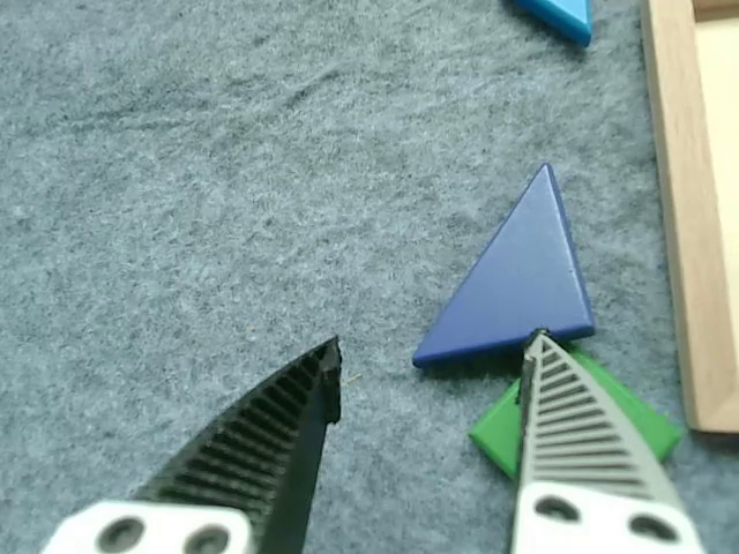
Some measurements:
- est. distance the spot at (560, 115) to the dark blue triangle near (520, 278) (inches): 2.1
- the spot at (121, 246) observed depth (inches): 7.1
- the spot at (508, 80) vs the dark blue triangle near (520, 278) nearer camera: dark blue triangle near (520, 278)
